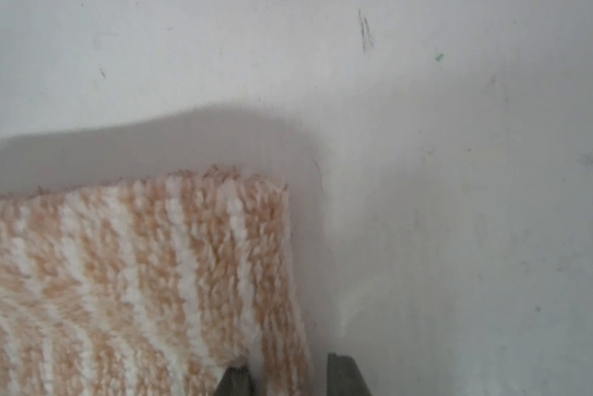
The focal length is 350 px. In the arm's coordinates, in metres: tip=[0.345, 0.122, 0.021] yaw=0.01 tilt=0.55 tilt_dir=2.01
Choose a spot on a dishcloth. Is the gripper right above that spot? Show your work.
Dishcloth: at (83, 305)
Spot straight below the gripper: (275, 372)
Error right in the picture: about -0.053 m
Error up in the picture: about 0.016 m
Picture right, in the arm's axes = (cos(yaw), sin(yaw)) = (cos(0.01), sin(0.01)) = (1.000, 0.010)
Picture up, in the arm's axes = (-sin(yaw), cos(yaw)) = (-0.010, 1.000)
Move = error right * picture right + error up * picture up = -0.053 * (1.000, 0.010) + 0.016 * (-0.010, 1.000) = (-0.053, 0.015) m
Target = tip + move = (0.345, 0.122) + (-0.053, 0.015) = (0.292, 0.137) m
Length of the move = sqrt((-0.053)^2 + 0.015^2) = 0.055 m
Lined up (within 0.02 m)? 0.055 >= 0.02, so no
